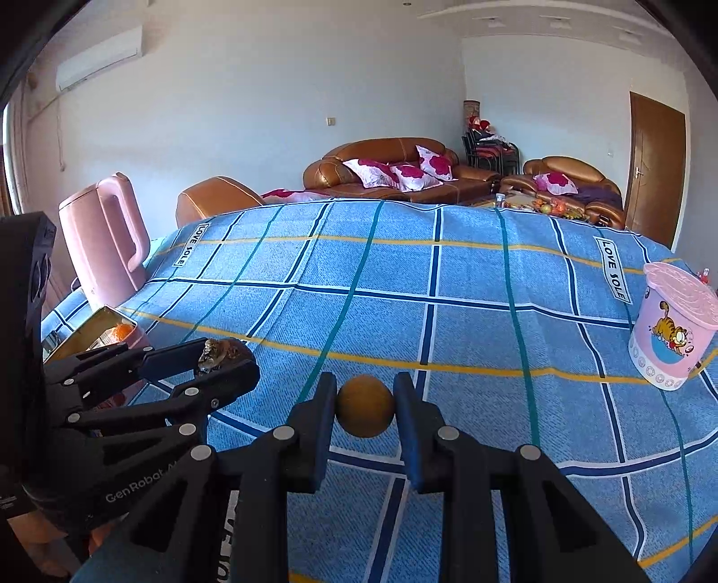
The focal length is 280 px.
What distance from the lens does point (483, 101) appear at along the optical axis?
9.744ft

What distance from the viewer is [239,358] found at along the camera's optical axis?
144mm

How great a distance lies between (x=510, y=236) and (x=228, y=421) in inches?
12.66

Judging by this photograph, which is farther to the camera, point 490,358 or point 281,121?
point 281,121

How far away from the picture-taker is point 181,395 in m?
0.097

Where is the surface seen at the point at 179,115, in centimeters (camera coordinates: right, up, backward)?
(-143.9, 152.1, -140.2)

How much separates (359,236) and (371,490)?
26.7 centimetres

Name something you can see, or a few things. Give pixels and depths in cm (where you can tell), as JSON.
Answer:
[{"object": "small round brownish-orange fruit", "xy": [366, 406], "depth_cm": 10.5}, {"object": "pink kettle", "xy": [108, 233]}, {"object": "tin", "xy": [90, 332]}]

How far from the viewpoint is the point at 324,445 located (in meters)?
0.080

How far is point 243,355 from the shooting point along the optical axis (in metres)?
0.147

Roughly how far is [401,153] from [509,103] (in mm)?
2141

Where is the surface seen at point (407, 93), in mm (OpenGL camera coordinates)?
(552, 2628, -2564)

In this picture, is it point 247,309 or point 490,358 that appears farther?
point 247,309

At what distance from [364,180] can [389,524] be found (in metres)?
2.258

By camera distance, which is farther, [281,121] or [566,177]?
[566,177]

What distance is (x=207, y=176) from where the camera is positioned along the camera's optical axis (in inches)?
71.34

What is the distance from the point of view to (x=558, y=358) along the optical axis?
0.174m

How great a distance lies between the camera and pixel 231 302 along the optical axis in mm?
283
